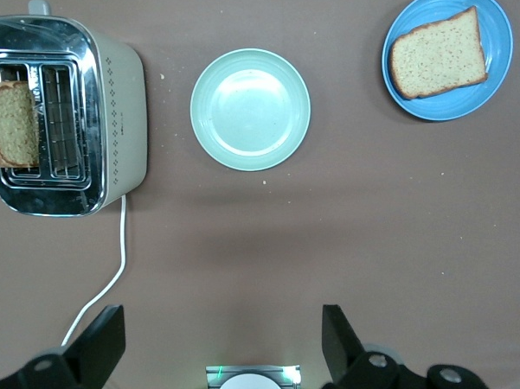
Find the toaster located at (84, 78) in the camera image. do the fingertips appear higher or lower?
Lower

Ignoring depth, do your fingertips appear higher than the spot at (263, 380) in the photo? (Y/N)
Y

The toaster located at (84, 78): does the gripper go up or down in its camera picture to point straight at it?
Up

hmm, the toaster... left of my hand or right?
Left

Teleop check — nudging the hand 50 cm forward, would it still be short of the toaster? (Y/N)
N

